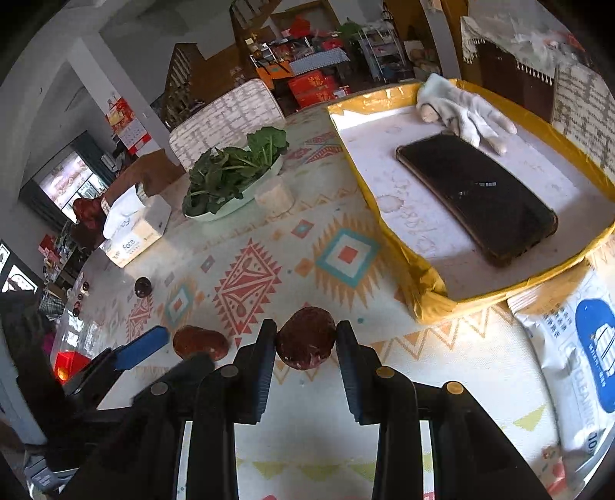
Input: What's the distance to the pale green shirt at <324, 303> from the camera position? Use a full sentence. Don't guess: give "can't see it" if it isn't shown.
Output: can't see it
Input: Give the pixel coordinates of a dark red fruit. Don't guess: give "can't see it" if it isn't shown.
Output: <306, 339>
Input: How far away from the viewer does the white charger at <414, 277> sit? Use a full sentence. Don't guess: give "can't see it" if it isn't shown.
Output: can't see it
